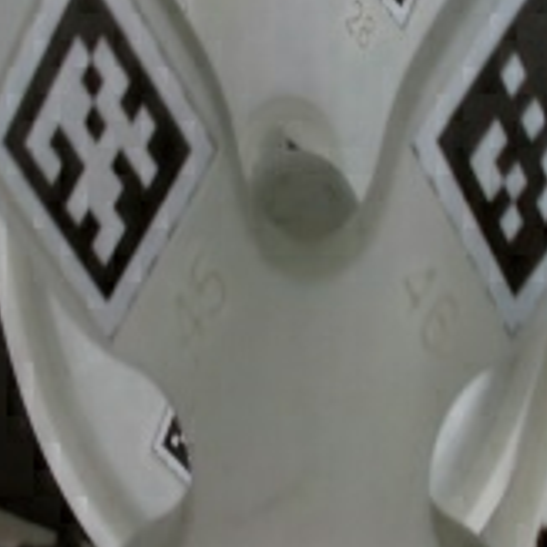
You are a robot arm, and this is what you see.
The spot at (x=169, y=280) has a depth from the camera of 0.085 meters.
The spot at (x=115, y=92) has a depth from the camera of 0.080 meters.
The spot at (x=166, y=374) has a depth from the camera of 0.088 meters.
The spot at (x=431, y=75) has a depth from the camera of 0.079 meters.
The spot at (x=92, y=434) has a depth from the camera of 0.207 meters.
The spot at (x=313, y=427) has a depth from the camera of 0.089 meters.
